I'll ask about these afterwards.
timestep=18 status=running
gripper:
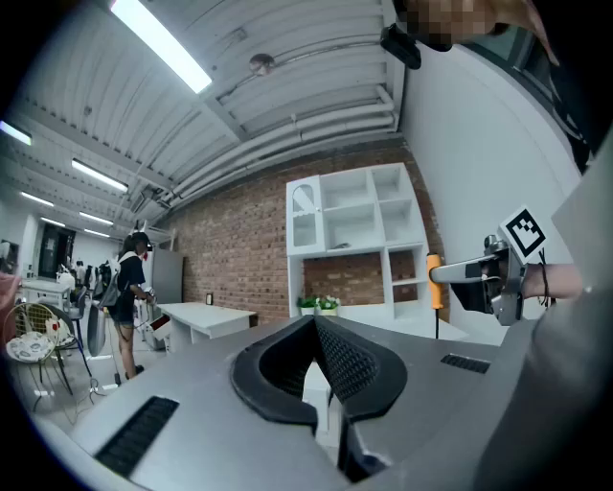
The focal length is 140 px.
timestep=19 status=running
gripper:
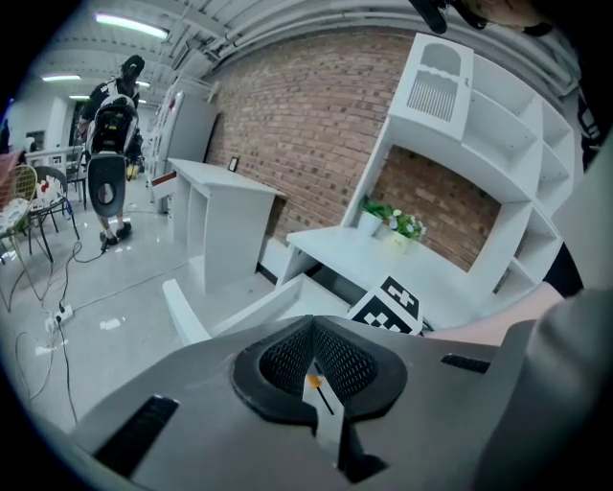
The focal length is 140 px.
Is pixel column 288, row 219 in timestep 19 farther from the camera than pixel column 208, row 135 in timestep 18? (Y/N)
N
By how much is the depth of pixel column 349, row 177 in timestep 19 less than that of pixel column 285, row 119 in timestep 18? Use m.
0.62m
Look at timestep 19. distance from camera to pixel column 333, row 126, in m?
0.81m
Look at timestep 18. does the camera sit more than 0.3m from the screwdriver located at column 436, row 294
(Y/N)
N
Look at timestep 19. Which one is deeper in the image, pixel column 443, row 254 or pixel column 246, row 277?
pixel column 246, row 277
